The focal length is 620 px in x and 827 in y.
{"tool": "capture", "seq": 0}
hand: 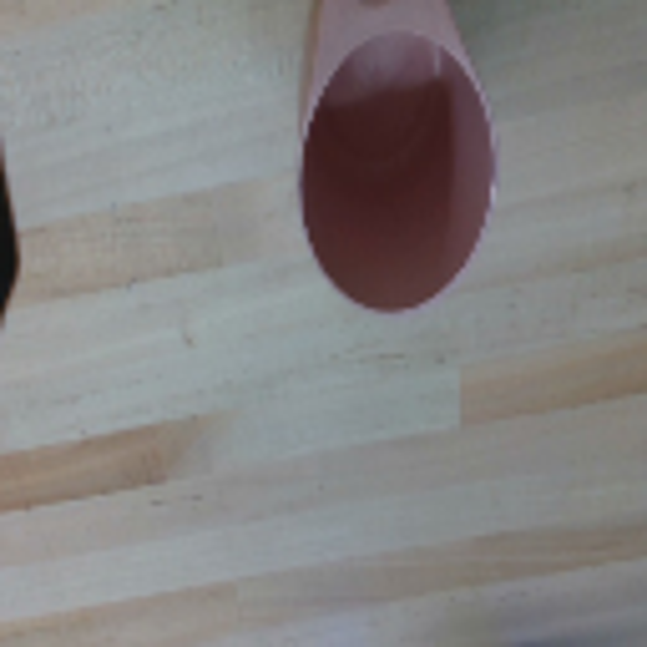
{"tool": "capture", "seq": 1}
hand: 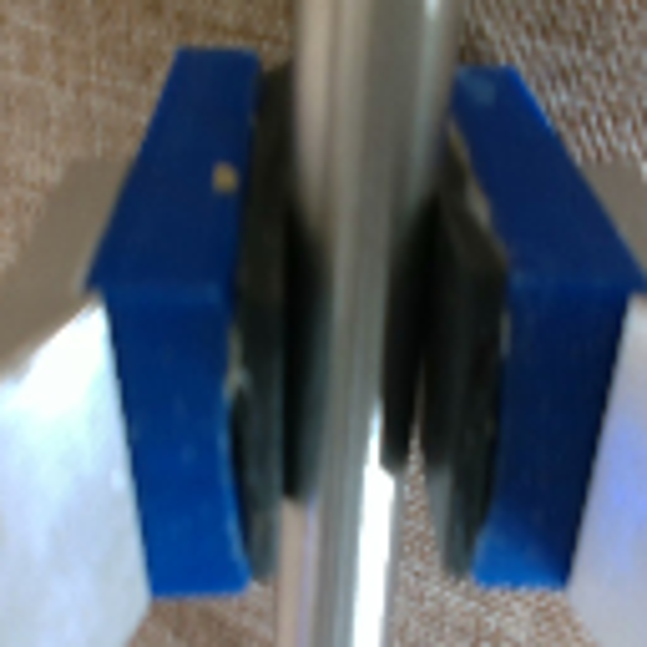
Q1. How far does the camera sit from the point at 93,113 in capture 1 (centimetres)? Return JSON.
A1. {"answer_cm": 14.2}

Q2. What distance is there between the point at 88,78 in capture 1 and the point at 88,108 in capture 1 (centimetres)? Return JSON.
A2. {"answer_cm": 0.5}

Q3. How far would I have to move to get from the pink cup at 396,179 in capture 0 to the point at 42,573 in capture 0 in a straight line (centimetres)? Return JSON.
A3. {"answer_cm": 33.0}

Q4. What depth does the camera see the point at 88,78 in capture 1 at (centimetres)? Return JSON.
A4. {"answer_cm": 14.0}

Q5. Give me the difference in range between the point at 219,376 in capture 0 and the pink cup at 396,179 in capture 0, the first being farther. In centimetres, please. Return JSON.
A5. {"answer_cm": 6.2}

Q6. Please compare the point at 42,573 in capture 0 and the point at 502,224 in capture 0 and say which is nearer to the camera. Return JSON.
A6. {"answer": "point at 502,224 in capture 0"}

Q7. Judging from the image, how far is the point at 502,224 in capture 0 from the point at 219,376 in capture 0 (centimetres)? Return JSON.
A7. {"answer_cm": 18.3}

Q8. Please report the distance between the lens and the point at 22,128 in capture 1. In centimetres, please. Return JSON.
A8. {"answer_cm": 15.0}

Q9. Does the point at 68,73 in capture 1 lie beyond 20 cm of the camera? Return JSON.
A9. {"answer": false}

